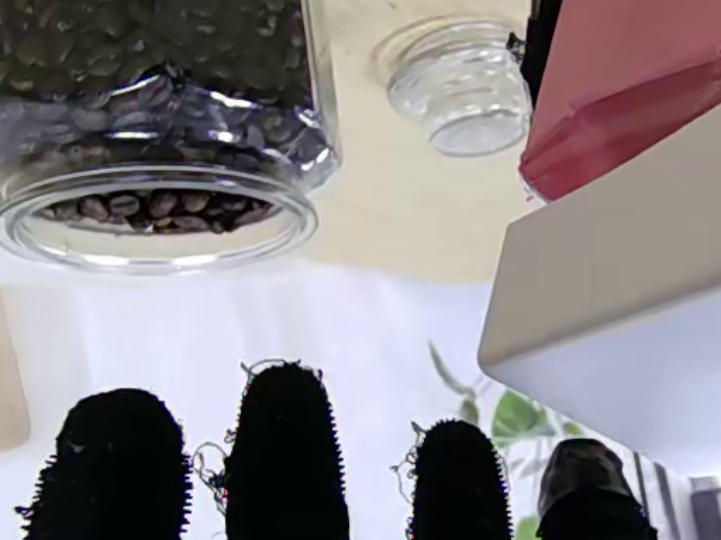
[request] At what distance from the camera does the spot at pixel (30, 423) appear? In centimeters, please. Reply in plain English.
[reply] Close to 55.4 centimetres.
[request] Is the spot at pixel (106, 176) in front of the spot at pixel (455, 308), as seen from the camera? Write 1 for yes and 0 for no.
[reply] 1
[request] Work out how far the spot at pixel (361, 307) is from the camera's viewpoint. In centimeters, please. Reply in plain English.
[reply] It's 87.3 centimetres away.
